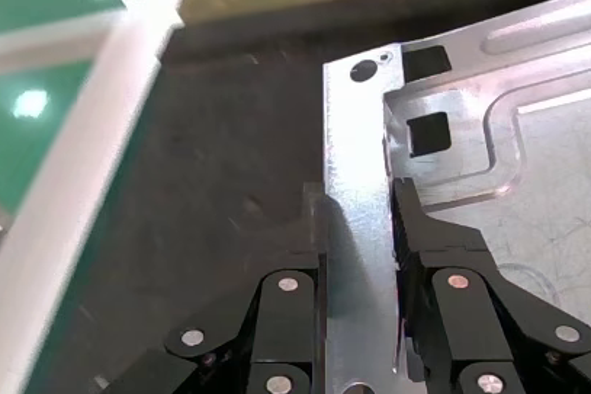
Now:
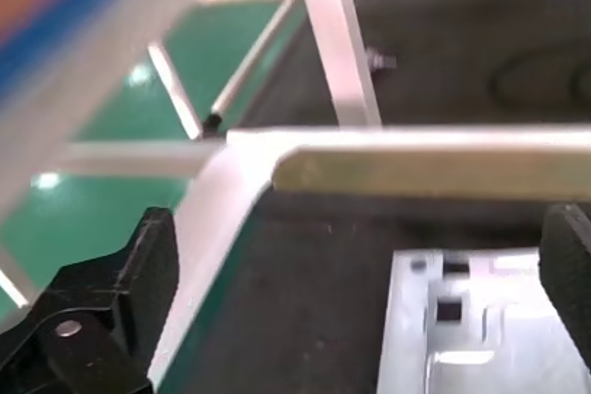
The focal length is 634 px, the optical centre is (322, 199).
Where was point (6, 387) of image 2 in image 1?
on the gripper
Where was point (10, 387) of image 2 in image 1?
on the gripper
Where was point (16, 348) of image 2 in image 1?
on the gripper
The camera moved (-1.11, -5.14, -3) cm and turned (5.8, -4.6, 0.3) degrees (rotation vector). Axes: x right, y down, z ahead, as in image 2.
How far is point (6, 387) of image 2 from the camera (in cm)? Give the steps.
Same point in image 1: it moves with the camera, so can't triangulate
Depth by eye ≈ 10.3 cm
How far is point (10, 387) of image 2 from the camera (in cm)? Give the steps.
Same point in image 1: it moves with the camera, so can't triangulate
Depth by eye ≈ 10.3 cm
